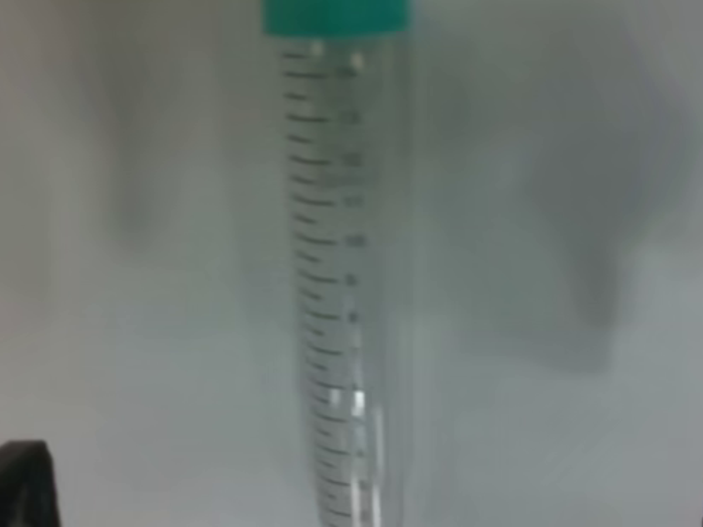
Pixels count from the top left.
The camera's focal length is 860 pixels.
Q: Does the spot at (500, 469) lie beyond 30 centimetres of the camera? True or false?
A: false
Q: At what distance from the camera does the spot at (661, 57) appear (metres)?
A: 0.140 metres
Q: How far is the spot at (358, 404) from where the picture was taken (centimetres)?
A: 16.2 centimetres
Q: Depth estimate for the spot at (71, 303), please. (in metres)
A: 0.157 metres
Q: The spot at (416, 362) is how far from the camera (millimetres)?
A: 159 millimetres
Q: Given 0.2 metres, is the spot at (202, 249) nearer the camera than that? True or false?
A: true
